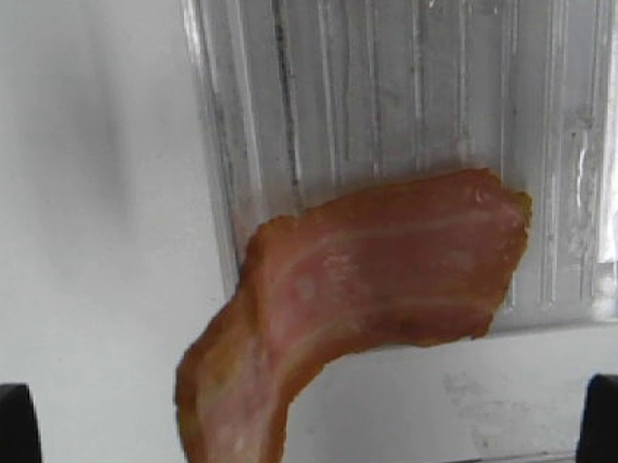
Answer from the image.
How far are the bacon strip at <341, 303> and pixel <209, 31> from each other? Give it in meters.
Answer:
0.074 m
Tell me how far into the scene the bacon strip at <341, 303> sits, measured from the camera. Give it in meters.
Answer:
0.185 m
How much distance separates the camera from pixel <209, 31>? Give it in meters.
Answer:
0.171 m
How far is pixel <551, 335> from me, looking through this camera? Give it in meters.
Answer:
0.203 m
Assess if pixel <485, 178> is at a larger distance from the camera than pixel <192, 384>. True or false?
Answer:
True
